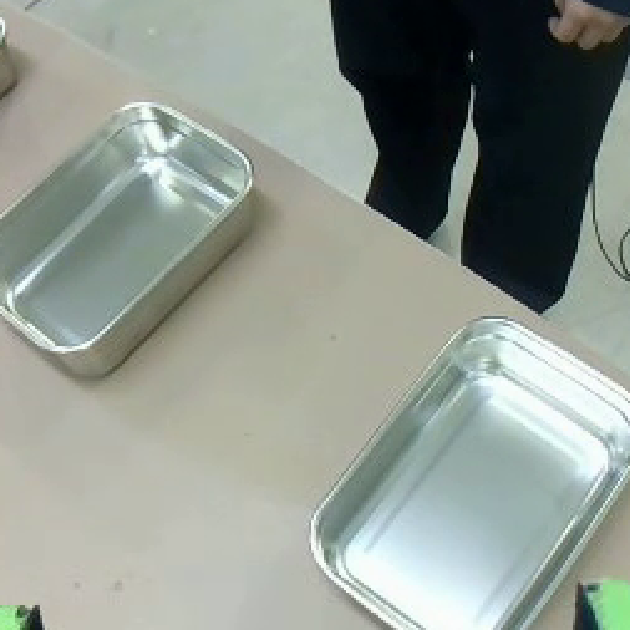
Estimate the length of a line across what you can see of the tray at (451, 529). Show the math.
Physical size ≈ 13.6 cm
Opposite edges: (390, 420), (573, 558)
Apparent size = √((573 - 390)² + (558 - 420)²) = 229 px
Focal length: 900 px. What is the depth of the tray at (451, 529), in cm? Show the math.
Distance = focal length × physical size / apparent size = 900 × 13.6 / 229 = 53.4 cm
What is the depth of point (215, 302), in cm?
59.8
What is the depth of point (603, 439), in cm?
52.0
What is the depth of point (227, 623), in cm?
51.4
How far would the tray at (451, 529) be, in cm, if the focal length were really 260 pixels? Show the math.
Distance = focal length × physical size / apparent size = 260 × 13.6 / 229 = 15.4 cm
